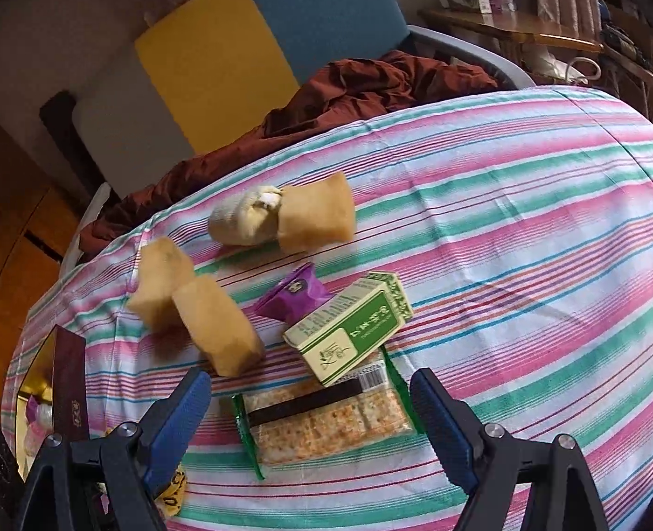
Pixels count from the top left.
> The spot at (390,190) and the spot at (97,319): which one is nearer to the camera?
The spot at (390,190).
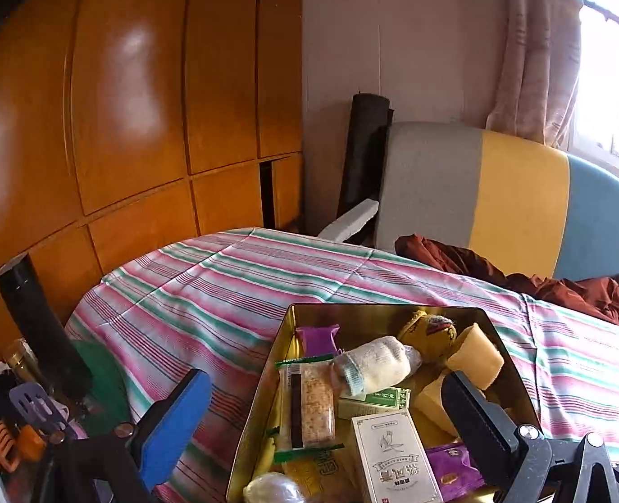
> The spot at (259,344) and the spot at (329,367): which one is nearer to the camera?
The spot at (329,367).
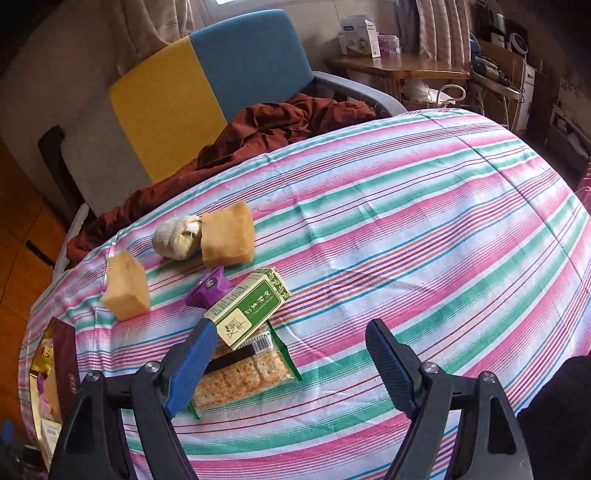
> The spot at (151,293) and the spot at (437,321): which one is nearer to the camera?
The spot at (437,321).
